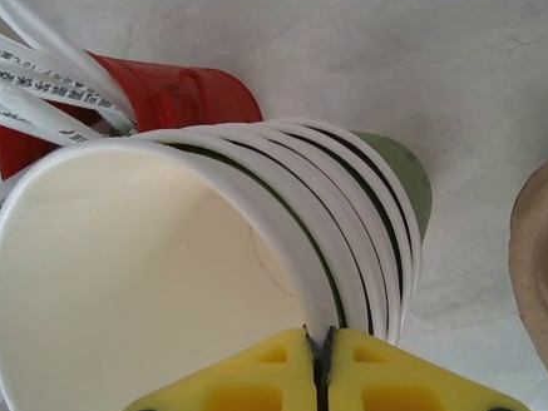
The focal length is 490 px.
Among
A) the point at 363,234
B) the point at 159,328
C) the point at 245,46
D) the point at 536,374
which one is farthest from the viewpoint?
the point at 245,46

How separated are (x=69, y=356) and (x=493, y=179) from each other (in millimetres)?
217

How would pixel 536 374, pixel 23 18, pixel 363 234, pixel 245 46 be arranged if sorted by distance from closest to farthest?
pixel 363 234
pixel 23 18
pixel 536 374
pixel 245 46

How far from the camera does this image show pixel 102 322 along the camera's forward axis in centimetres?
14.4

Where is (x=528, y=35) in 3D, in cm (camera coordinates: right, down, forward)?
(13.0, -8.7, 23.6)

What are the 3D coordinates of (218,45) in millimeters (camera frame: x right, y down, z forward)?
(-36, -105, 322)

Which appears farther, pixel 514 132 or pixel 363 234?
pixel 514 132

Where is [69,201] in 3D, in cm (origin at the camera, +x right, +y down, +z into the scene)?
(-4.9, -0.1, 12.4)

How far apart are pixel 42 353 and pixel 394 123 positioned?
0.211 metres

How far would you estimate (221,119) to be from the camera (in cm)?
26.9

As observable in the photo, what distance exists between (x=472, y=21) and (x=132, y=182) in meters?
0.204

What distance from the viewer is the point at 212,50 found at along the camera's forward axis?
0.325 m

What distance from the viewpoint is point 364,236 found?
11.8cm

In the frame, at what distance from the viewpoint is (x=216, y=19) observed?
1.047ft

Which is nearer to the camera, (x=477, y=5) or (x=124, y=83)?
(x=124, y=83)

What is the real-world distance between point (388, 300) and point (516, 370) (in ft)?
0.619

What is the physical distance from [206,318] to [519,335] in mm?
188

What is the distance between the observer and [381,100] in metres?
0.278

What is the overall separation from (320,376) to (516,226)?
0.367 feet

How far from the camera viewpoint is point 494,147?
254 millimetres

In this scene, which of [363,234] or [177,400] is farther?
[363,234]

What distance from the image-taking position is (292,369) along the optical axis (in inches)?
2.96

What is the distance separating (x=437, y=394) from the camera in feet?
0.220
